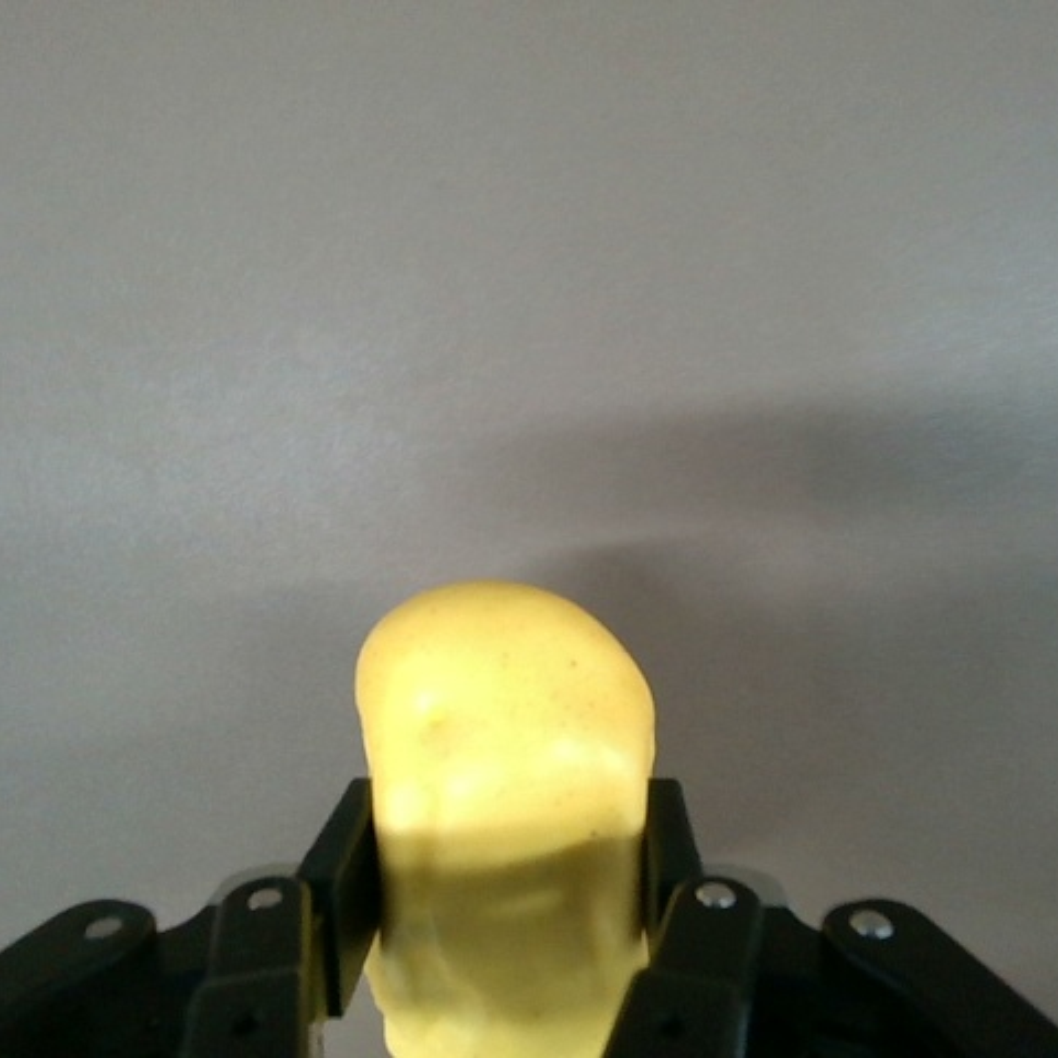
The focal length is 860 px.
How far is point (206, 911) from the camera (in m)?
0.121
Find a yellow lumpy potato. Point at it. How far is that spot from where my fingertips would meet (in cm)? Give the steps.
Where the fingertips would meet: at (515, 861), depth ≈ 16.4 cm
Yellow lumpy potato: at (505, 706), depth ≈ 13.5 cm
Ahead = object depth - fingertip depth = 13.5 - 16.4 = -2.9 cm
Right of the fingertips ≈ 0.0 cm
Down from the fingertips ≈ -3.6 cm
Straight-line distance = sqrt(ahead^2 + right^2 + down^2) = sqrt((-2.9)^2 + 0.0^2 + (-3.6)^2) = 4.6 cm
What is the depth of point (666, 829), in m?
0.138
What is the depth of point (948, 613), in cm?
23.7
